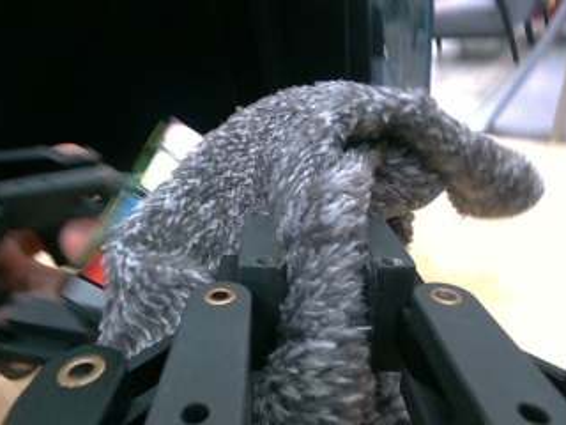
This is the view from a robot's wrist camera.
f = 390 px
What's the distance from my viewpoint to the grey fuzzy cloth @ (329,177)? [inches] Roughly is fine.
Seen from the camera, the grey fuzzy cloth @ (329,177) lies at a depth of 3 inches.
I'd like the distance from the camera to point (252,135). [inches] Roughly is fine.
Seen from the camera, point (252,135) lies at a depth of 5 inches.
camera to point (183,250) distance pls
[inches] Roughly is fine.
The z-distance from the camera to point (183,250) is 4 inches.
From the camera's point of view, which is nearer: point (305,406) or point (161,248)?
Looking at point (305,406) and point (161,248), the camera sits closer to point (305,406).
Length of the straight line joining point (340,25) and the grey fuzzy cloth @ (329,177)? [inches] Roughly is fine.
Going straight from point (340,25) to the grey fuzzy cloth @ (329,177) covers 54 inches.
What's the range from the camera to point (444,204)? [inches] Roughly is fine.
Point (444,204) lies at roughly 14 inches from the camera.
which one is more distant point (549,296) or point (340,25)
Of point (549,296) and point (340,25), the one with the larger depth is point (340,25).
